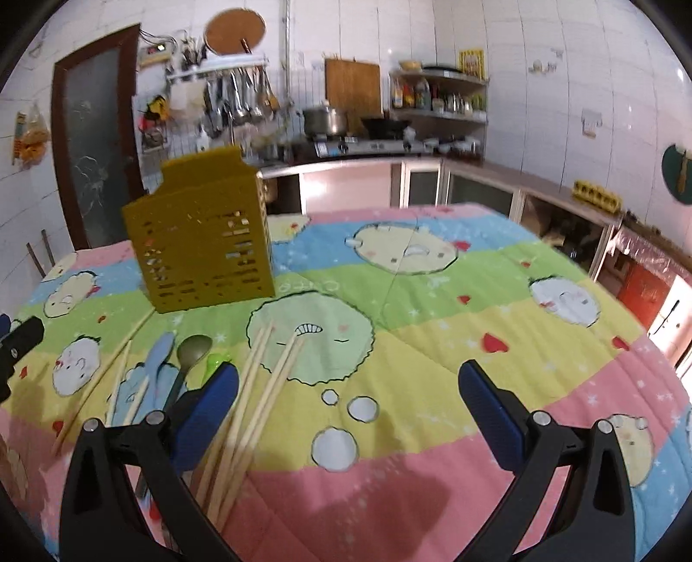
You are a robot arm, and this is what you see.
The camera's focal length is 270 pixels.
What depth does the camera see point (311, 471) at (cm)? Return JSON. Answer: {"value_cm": 13.0}
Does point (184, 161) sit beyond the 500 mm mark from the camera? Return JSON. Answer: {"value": false}
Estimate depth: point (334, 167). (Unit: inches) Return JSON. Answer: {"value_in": 43.8}
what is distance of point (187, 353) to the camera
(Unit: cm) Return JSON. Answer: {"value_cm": 20.3}
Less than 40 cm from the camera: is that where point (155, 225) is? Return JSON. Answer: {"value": true}
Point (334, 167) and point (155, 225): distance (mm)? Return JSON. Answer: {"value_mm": 1024}
